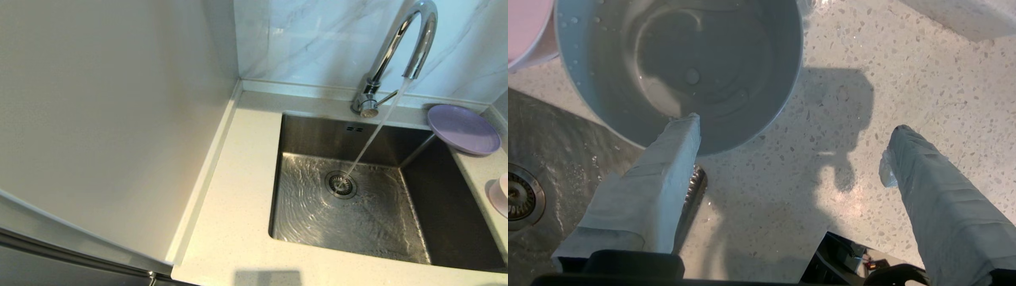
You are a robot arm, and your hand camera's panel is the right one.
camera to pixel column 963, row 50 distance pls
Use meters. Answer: ~0.188 meters.
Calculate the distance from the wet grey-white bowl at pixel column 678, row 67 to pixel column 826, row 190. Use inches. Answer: ~5.6 inches.
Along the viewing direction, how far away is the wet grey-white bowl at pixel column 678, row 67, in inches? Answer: ~7.5 inches.
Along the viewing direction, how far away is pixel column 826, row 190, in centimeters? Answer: ~21.3 centimeters.
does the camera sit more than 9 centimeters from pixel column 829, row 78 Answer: Yes.
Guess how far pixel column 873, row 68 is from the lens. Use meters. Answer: ~0.192 meters.
